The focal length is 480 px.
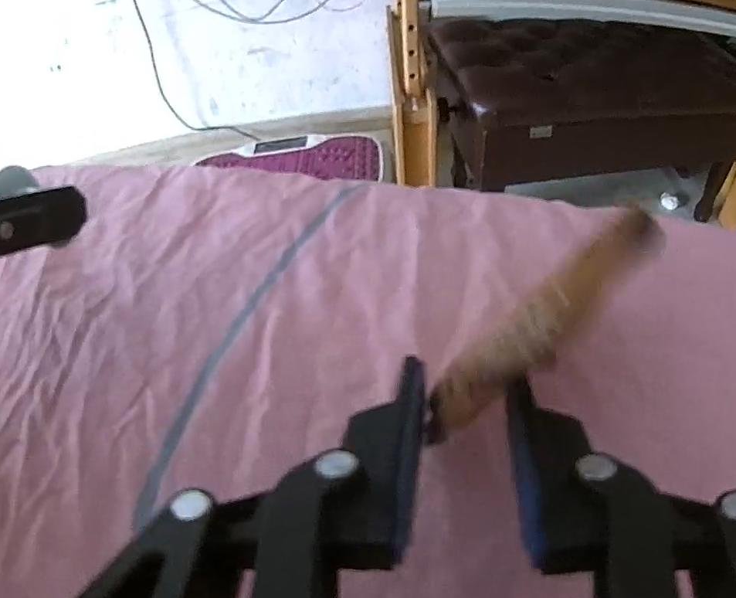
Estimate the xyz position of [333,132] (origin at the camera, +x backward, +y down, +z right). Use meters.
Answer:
(-1.498, -0.539, -0.127)

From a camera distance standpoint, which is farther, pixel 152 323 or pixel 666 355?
pixel 152 323

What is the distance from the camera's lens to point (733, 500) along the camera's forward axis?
5.8 cm

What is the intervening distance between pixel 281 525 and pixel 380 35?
1.45m

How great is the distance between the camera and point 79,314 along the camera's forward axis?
192mm

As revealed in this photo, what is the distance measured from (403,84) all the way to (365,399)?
838 millimetres

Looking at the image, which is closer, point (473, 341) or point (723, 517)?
point (723, 517)

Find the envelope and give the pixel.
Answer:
(547, 311)

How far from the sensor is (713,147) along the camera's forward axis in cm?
87.5

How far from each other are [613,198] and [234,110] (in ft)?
4.11

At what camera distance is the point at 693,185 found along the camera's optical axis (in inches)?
45.79

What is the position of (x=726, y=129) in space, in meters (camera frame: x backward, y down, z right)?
(-0.831, -0.396, 0.825)

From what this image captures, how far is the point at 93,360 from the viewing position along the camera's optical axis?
176 millimetres

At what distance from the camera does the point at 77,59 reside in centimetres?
127.7

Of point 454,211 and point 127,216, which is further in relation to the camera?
point 127,216

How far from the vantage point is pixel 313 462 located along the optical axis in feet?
0.27

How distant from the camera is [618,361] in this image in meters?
0.15

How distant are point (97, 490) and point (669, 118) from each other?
1.08 metres
